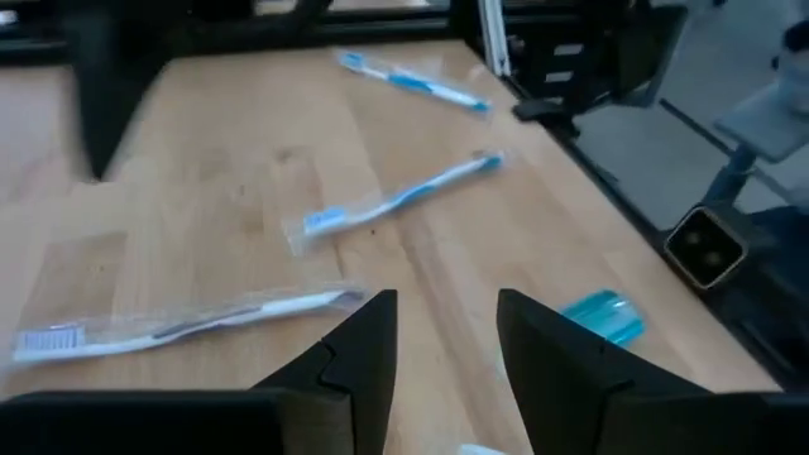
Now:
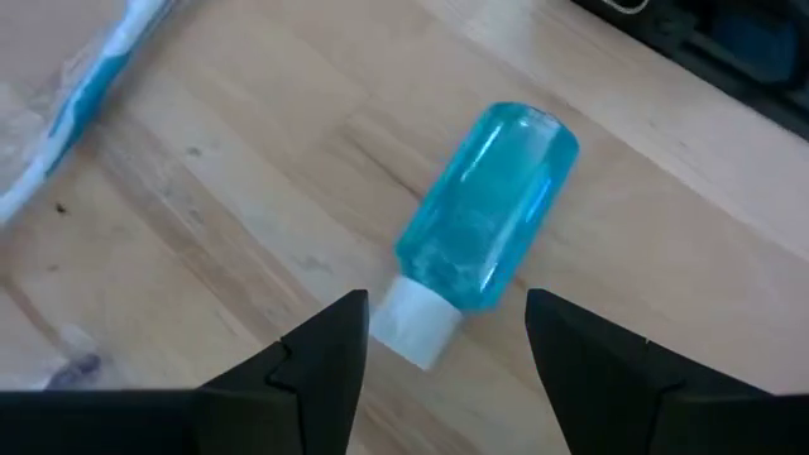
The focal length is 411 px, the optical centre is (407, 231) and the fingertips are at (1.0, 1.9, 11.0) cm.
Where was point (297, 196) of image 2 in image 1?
[482, 283]
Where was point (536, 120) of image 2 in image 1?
[625, 306]
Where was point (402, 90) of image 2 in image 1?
[555, 265]
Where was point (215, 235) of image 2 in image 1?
[436, 278]
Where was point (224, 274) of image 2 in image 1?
[432, 296]
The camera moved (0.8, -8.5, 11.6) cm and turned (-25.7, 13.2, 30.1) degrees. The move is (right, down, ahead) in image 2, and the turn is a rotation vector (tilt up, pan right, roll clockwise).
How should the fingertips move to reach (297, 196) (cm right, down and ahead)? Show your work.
In image 1: (482, 283)
Lens distortion: small
With the camera's turn undone = (482, 283) rotated by (25.7, -13.2, -30.1) degrees = (358, 80)
Parallax in y = 80 − 196 = -116 px
Pixels from centre = 80 − 231 = -151 px
Depth = (focal length × move down − pixels from centre × move ahead) / parallax = (411 × (-8.5) − (-151) × 11.6) / (-116) = (-3493.5 − (-1751.6)) / (-116) = -1741.9 / (-116) = 15.0 cm
Right of the camera = (x − centre x) × depth / focal length = (297 − 407) × 15.0 / 411 = -4.0 cm
Down from the camera = (y − centre y) × depth / focal length = (196 − 231) × 15.0 / 411 = -1.3 cm
From the fingertips = (right, down, depth) − fingertips = (-4.0, -1.3, 15.0) − (1.0, 1.9, 11.0) = (-5.0, -3.2, 4.0) cm
Between the fingers? no
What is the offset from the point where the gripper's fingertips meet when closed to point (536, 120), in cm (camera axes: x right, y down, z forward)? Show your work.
In image 1: (625, 306)
Lens distortion: small
With the camera's turn undone = (625, 306) rotated by (25.7, -13.2, -30.1) degrees = (489, 32)
Parallax in y = 32 − 120 = -88 px
Pixels from centre = 32 − 231 = -199 px
Depth = (focal length × move down − pixels from centre × move ahead) / parallax = (411 × (-8.5) − (-199) × 11.6) / (-88) = (-3493.5 − (-2308.4)) / (-88) = -1185.1 / (-88) = 13.5 cm
Right of the camera = (x − centre x) × depth / focal length = (536 − 407) × 13.5 / 411 = 4.2 cm
Down from the camera = (y − centre y) × depth / focal length = (120 − 231) × 13.5 / 411 = -3.6 cm
From the fingertips = (right, down, depth) − fingertips = (4.2, -3.6, 13.5) − (1.0, 1.9, 11.0) = (3.2, -5.5, 2.5) cm
Between the fingers? no
